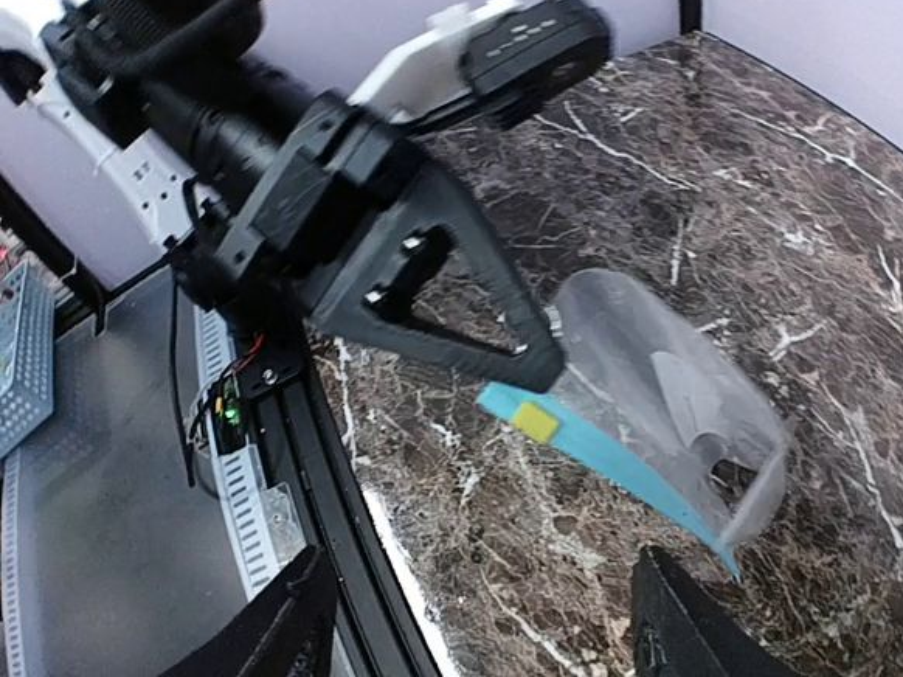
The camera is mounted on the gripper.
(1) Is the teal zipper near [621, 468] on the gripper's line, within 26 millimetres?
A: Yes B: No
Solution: B
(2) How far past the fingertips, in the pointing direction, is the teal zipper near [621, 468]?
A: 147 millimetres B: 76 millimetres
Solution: B
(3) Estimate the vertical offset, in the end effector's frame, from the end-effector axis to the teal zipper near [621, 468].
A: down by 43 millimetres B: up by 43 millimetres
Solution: A
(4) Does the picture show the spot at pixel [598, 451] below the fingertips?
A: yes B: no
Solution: B
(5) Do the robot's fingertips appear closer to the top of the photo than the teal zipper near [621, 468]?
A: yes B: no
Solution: B
